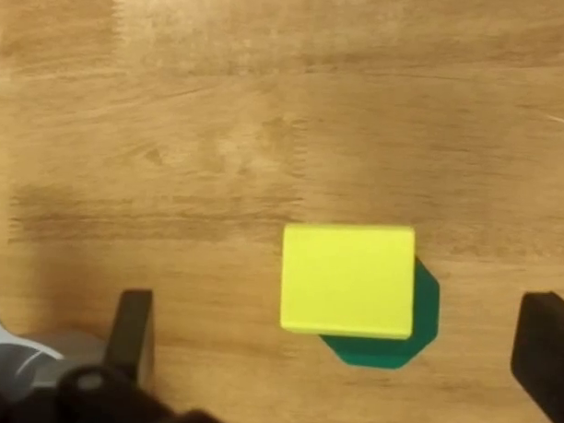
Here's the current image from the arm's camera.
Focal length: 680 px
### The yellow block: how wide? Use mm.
approx. 34 millimeters

